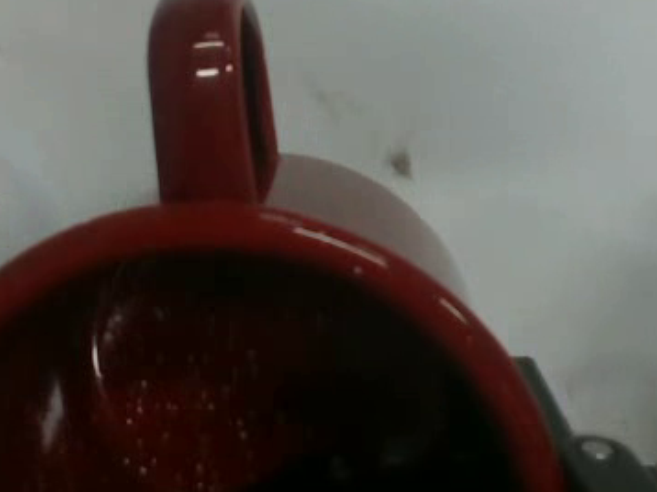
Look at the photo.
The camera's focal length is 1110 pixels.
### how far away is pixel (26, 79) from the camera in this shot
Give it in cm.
It's roughly 30.0 cm from the lens.

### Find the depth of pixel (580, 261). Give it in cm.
Depth: 28.0 cm.

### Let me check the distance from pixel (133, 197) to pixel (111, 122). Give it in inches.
Around 0.8 in, point to point.

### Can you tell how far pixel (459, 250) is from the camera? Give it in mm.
The camera is 285 mm from pixel (459, 250).

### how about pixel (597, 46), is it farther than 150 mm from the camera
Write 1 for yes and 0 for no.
1

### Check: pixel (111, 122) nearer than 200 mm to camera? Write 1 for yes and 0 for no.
0

